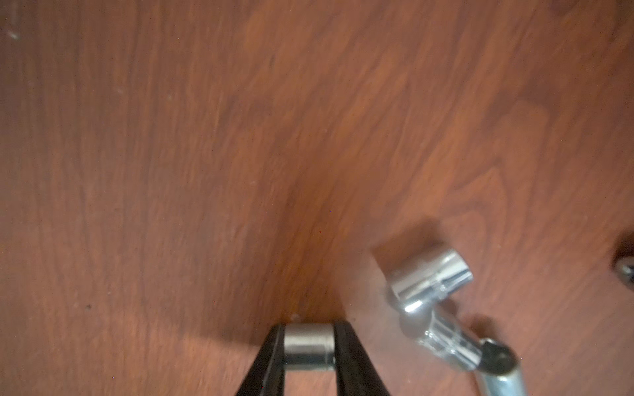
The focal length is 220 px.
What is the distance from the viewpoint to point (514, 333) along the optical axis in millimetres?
99

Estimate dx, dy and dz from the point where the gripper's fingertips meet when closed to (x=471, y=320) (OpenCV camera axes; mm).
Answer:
(69, -2, 2)

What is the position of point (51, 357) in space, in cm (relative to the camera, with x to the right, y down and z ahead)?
(-11.9, 6.6, 10.0)

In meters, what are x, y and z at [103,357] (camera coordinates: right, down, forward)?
(-0.095, 0.066, 0.100)

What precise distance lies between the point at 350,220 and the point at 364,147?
0.085ft

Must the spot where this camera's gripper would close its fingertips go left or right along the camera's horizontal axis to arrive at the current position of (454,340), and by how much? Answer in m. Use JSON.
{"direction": "right", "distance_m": 0.050}

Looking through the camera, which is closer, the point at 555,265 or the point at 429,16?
the point at 429,16

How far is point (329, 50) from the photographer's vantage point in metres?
0.069

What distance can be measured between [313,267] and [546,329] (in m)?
0.109

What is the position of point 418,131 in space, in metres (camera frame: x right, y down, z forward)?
(0.036, -0.022, 0.076)

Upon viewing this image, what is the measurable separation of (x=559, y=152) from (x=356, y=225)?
0.076 m

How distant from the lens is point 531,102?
0.245ft

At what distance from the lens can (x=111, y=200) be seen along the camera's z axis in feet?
0.263

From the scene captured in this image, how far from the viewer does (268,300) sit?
0.300 ft

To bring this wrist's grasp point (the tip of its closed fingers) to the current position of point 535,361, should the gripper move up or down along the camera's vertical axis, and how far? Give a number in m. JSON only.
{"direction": "down", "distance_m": 0.020}

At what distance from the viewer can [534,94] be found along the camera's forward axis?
74 millimetres

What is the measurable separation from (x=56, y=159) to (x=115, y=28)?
47mm

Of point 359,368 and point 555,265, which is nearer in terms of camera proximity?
point 359,368

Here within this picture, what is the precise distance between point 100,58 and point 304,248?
0.088 m

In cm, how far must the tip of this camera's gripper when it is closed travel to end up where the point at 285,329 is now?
1.3

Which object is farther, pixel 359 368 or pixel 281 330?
pixel 281 330

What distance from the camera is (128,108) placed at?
0.073m

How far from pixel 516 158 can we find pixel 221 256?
11.5 centimetres

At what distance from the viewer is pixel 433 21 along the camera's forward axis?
68 millimetres

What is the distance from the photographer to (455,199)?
0.083 meters
